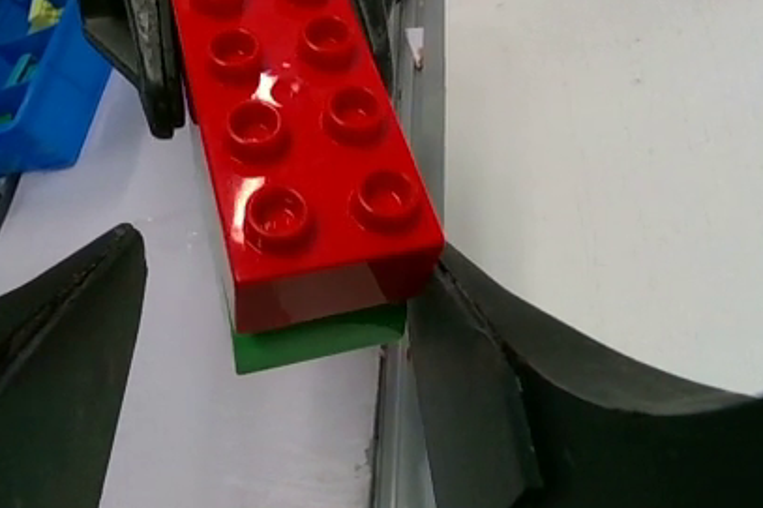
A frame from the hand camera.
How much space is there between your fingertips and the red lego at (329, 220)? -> 4.6 cm.
